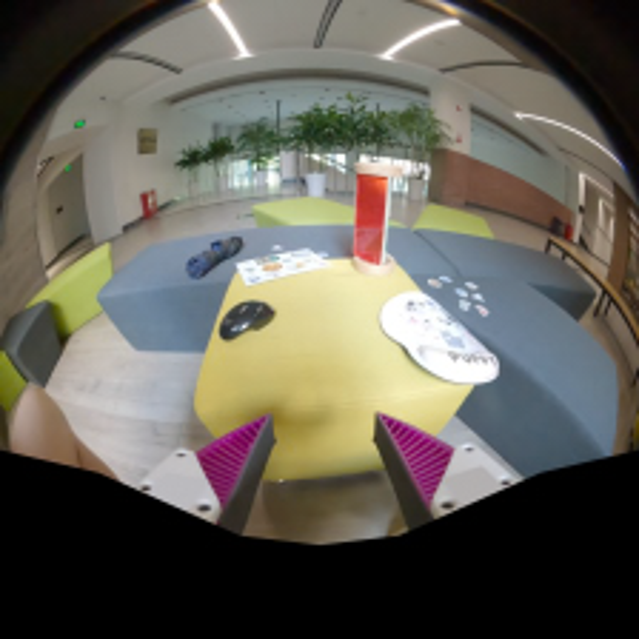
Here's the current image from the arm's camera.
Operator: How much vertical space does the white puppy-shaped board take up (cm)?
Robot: 2.7 centimeters
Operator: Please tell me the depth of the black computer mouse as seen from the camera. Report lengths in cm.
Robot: 39.1 centimeters
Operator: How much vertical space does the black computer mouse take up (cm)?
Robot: 2.2 centimeters
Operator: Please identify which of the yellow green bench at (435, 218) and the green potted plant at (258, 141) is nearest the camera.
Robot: the yellow green bench
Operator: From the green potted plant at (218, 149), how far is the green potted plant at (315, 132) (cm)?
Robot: 328.7 centimeters
